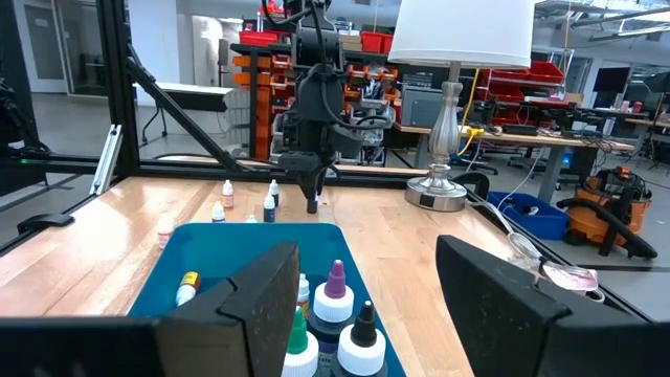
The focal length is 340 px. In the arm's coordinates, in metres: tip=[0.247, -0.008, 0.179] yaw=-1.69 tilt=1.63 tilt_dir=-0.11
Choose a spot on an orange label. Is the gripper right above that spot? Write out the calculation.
Orange label: pixel (188, 285)
Spot straight below the gripper: below the picture
Gap right in the picture ≈ -0.154 m
Gap up in the picture ≈ 0.212 m
Picture right, in the arm's axes = (cos(yaw), sin(yaw)) = (cos(-1.69), sin(-1.69)) = (-0.119, -0.993)
Picture up, in the arm's axes = (-sin(yaw), cos(yaw)) = (0.993, -0.119)
Move = gap right × picture right + gap up × picture up = -0.154 × (-0.119, -0.993) + 0.212 × (0.993, -0.119) = (0.229, 0.128) m
Target = tip + move = (0.247, -0.008) + (0.229, 0.128) = (0.476, 0.120) m
Distance to move = √(0.229² + 0.128²) = 0.262 m
Lined up (within 0.02 m)? 0.262 ≥ 0.02, so no
